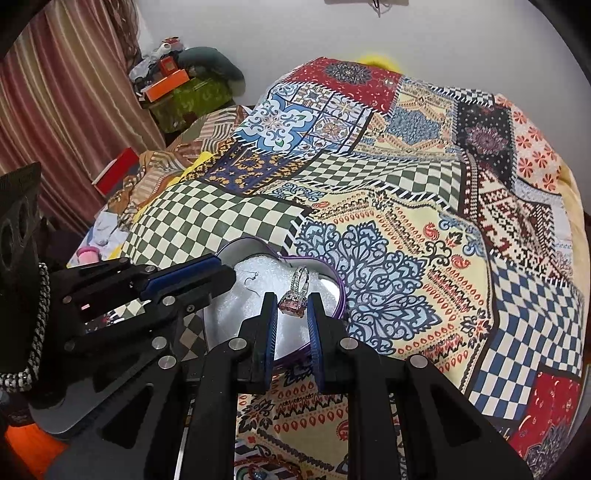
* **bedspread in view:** Yes.
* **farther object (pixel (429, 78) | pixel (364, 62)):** Pixel (364, 62).
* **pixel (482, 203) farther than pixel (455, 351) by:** 9.3 centimeters.
